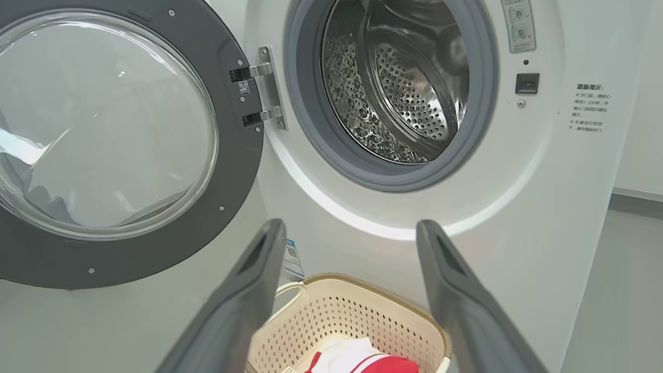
More than 20 cm between the camera and pixel (345, 11)? Return a boolean.
=> true
Pick the farther one: pixel (268, 10) or pixel (474, 314). Tell me briefly.
=> Pixel (268, 10) sits farther back.
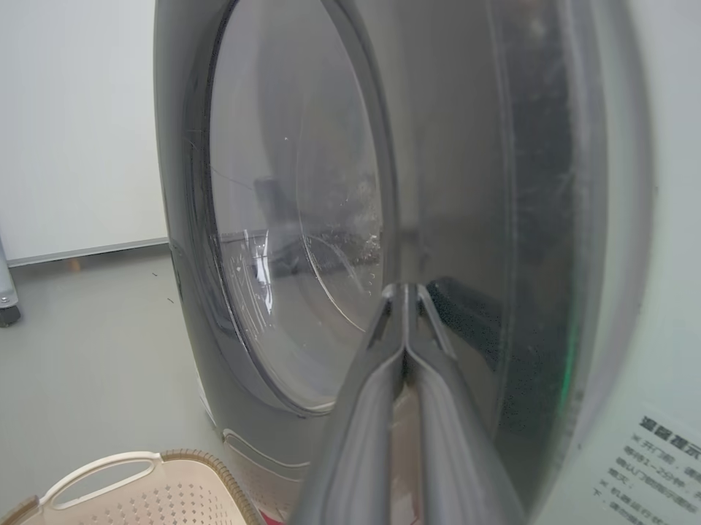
More than 200 cm between the camera and pixel (75, 251)? Return a boolean.
=> false
Pick the farther one: pixel (6, 177) or pixel (76, 482). Tell me briefly.
=> Pixel (6, 177) sits farther back.
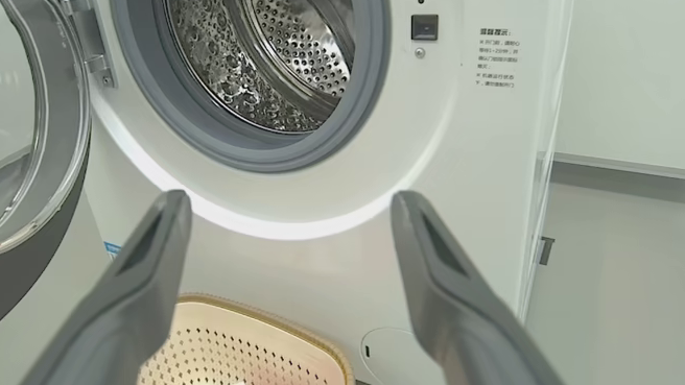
More than 25 cm between the camera and pixel (269, 352)? Return a boolean.
=> true
Pick the farther one: pixel (678, 69) or pixel (264, 292). Tell me briefly.
=> Pixel (678, 69) sits farther back.
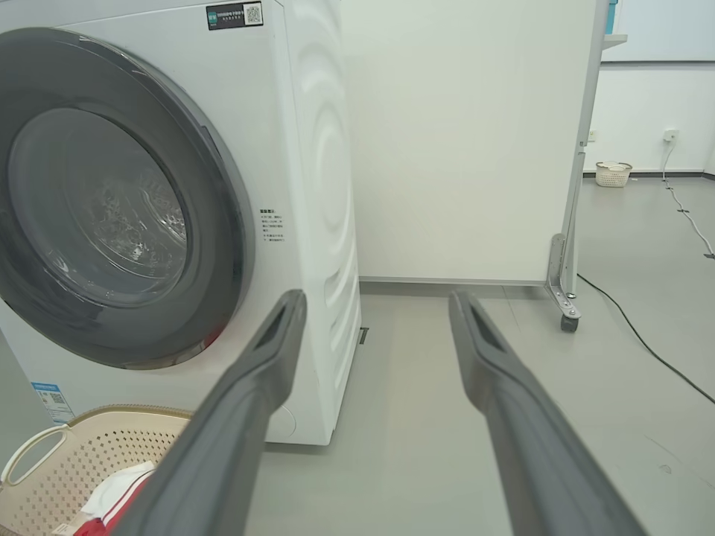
More than 200 cm between the camera and pixel (492, 140)? Return a boolean.
=> false
Pick the farther one: pixel (521, 35) or pixel (100, 77). Tell me briefly.
=> Pixel (521, 35) sits farther back.
